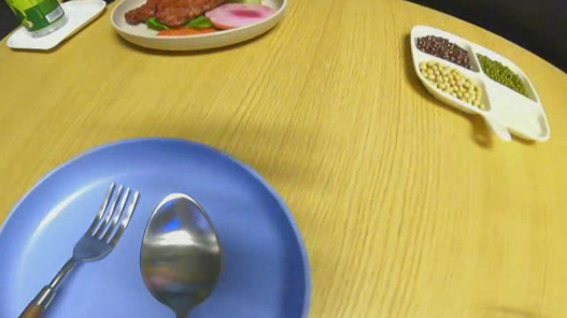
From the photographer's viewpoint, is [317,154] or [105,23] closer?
[317,154]

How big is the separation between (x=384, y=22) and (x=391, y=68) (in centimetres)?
12.5

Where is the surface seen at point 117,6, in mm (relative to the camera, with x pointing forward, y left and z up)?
(374, 183, 235)

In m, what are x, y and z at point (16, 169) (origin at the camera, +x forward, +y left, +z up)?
(0.241, 0.224, 0.003)

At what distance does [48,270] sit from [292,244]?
158 mm

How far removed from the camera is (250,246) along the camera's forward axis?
199 mm

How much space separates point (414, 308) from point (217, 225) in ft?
0.45

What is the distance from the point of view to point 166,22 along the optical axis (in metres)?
0.35

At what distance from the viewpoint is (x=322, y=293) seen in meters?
0.19

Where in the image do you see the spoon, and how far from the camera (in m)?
(180, 255), 0.152 m

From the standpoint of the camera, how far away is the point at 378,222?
0.23 metres

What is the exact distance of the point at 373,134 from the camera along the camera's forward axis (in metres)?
0.28

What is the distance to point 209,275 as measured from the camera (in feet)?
0.50

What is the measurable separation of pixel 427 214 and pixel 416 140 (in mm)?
75

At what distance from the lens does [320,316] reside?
18.3 centimetres

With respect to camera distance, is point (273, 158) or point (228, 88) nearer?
point (273, 158)

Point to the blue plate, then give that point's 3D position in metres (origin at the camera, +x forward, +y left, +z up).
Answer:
[242, 196], at (0.215, 0.025, -0.026)

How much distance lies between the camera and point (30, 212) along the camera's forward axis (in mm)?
191

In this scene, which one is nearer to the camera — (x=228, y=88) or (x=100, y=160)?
(x=100, y=160)
